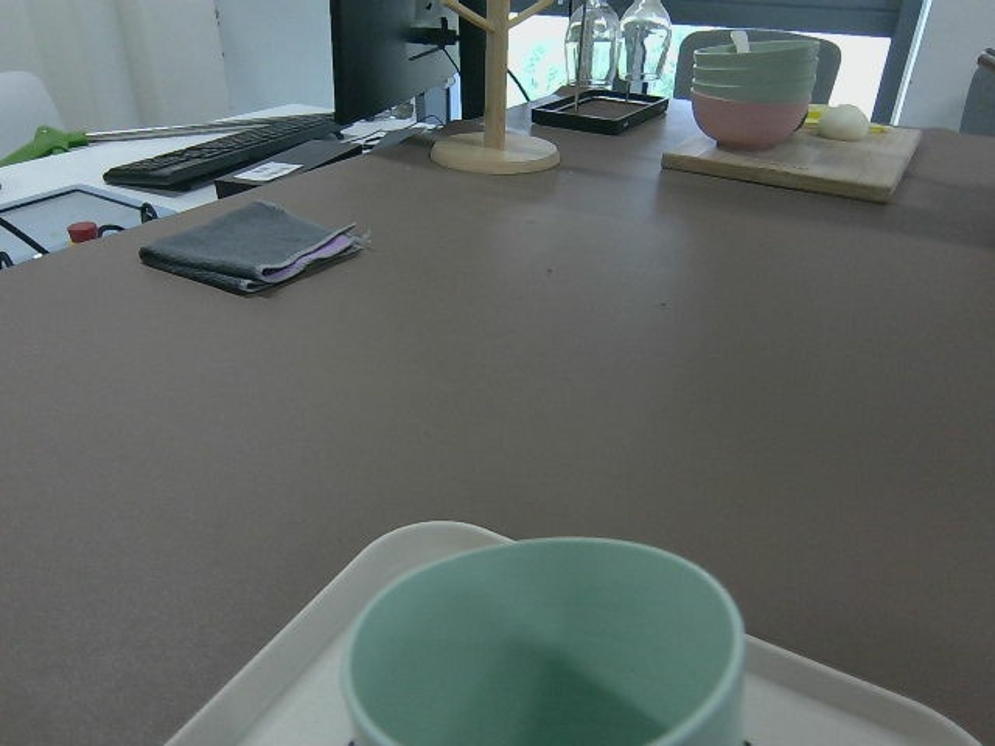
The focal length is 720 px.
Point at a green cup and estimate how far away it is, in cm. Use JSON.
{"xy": [544, 641], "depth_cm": 16.4}
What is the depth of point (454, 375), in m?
0.414
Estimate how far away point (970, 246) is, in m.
0.611
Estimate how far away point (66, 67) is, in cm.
228.5
